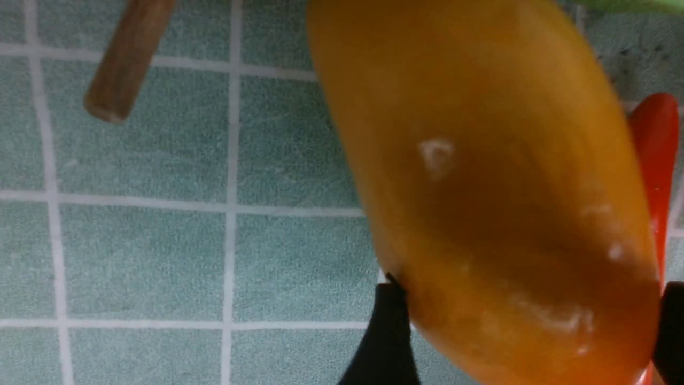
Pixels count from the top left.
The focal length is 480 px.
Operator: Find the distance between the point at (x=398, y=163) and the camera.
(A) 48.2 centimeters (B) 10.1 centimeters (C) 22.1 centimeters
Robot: (B)
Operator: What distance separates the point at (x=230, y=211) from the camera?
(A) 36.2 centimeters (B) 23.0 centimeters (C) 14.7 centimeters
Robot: (C)
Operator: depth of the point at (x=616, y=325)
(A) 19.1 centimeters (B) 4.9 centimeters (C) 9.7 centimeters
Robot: (C)
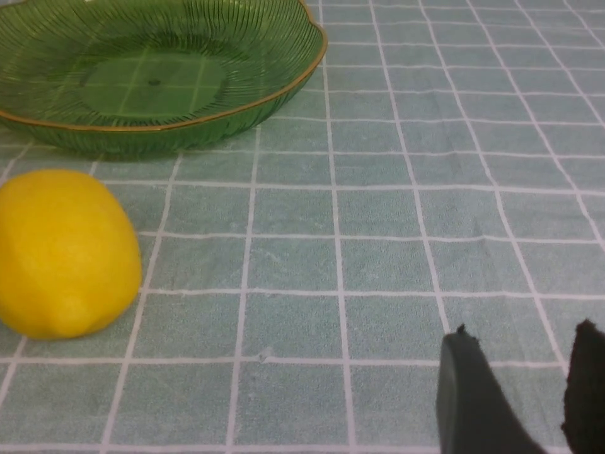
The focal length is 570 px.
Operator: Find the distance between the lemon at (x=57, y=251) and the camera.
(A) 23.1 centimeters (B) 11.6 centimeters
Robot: (A)
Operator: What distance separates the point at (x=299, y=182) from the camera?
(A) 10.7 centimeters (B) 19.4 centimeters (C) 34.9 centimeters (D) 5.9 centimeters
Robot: (C)
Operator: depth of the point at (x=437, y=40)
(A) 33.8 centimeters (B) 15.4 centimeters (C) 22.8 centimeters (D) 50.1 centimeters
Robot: (D)
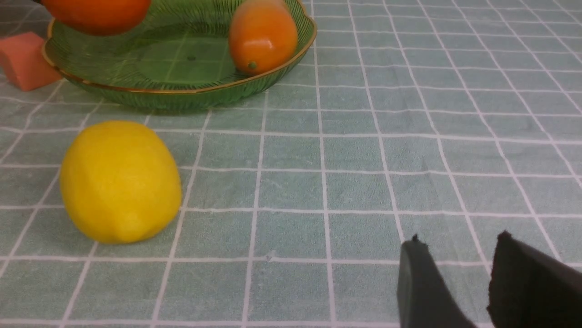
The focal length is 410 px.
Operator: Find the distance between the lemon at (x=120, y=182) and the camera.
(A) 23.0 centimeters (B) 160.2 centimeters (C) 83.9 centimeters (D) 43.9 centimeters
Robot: (A)
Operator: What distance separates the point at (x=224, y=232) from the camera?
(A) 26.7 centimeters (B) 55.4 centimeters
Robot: (A)
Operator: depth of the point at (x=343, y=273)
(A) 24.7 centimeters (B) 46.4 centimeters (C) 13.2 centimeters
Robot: (A)
